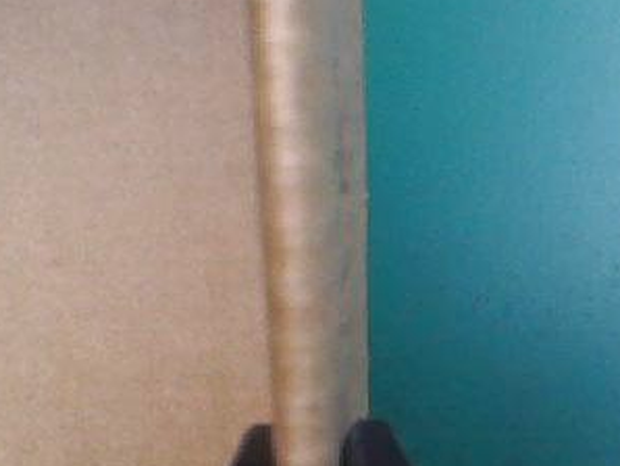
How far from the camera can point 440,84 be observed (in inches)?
14.88

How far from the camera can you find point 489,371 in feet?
1.113

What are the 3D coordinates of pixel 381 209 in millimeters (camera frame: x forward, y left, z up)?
(373, -26, 9)

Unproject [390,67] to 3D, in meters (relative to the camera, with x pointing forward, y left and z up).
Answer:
(0.389, -0.030, 0.063)

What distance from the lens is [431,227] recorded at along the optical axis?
363mm

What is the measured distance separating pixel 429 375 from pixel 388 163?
0.081 m

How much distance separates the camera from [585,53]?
35.6 cm

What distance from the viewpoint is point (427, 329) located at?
0.353m

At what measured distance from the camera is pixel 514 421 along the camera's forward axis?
1.087ft

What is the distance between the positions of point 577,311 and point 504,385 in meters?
0.034

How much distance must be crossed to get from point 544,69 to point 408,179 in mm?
61

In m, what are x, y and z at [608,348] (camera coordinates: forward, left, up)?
(0.325, -0.094, -0.036)

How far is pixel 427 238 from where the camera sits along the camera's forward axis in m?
0.363

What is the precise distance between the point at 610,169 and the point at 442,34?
85mm

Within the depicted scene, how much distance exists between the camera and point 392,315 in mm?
361

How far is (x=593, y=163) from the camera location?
1.128 feet
